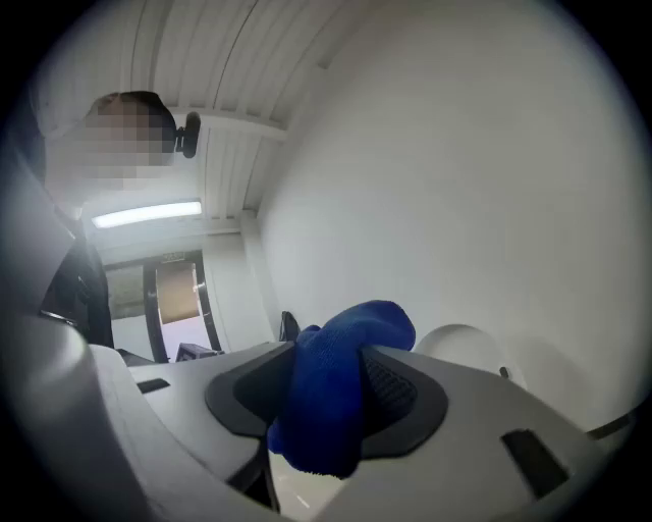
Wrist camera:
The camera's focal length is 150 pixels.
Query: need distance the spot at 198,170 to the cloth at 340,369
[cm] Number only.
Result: 196.9
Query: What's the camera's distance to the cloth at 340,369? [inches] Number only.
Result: 3.6
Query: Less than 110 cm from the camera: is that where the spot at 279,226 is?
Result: nope
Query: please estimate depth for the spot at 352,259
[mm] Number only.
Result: 769
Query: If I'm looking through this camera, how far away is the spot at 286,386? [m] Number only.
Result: 0.087
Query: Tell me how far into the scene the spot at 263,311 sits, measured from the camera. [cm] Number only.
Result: 164.1
